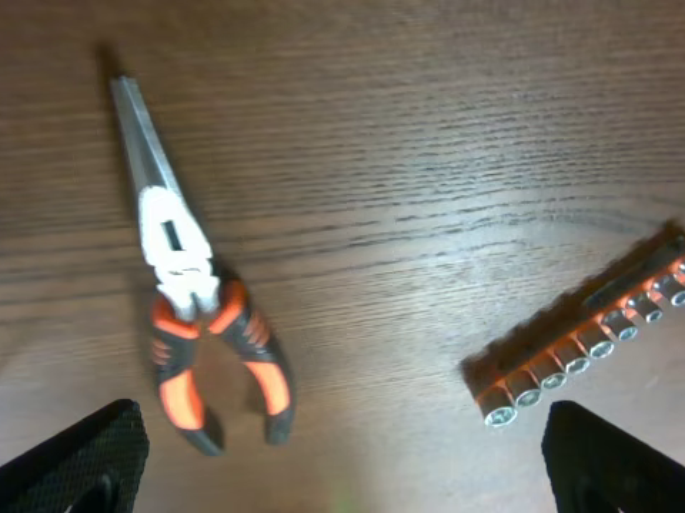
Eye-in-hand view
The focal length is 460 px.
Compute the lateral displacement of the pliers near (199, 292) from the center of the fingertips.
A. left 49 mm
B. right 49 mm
A
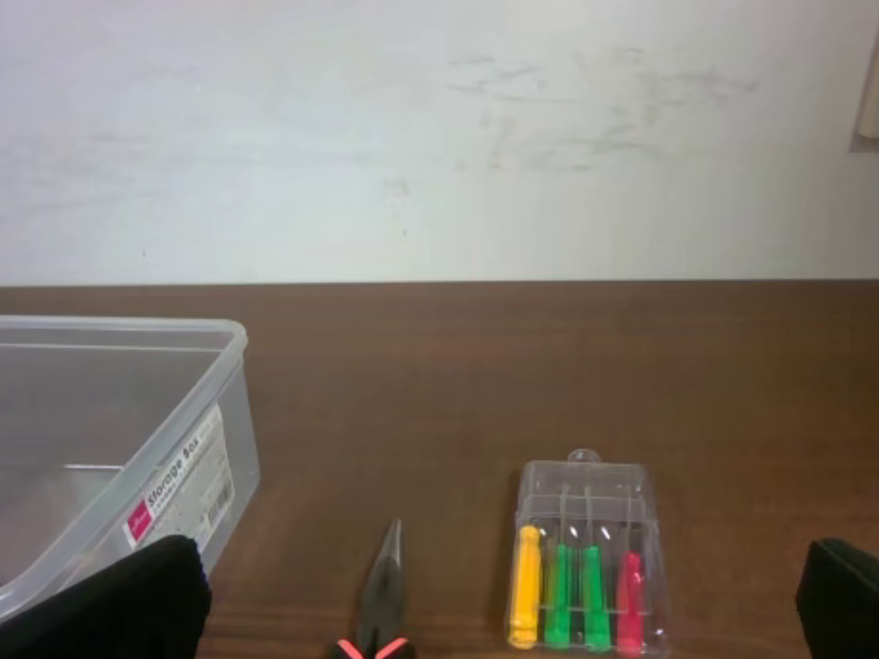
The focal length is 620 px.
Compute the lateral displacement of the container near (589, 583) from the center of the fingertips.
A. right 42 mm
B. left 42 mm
A
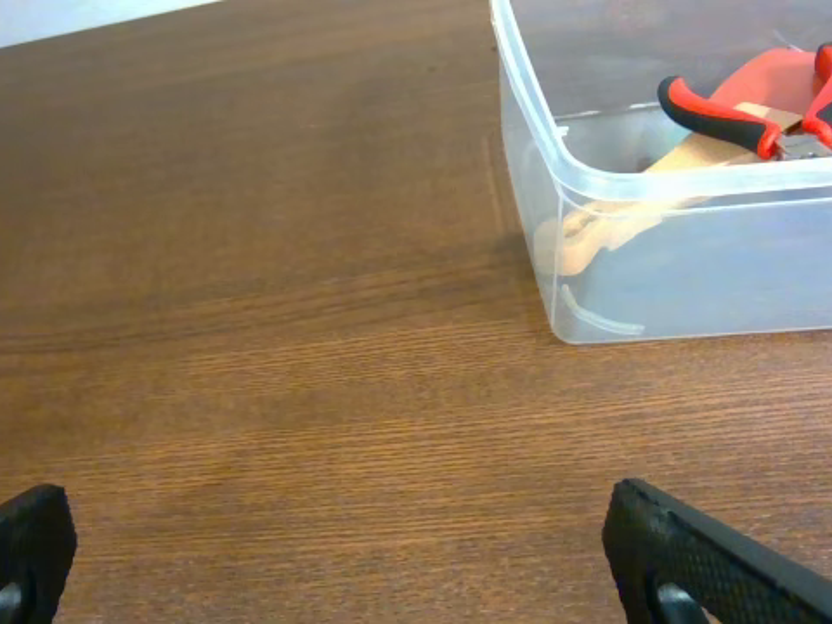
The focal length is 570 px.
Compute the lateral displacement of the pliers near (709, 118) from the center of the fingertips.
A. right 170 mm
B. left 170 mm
A
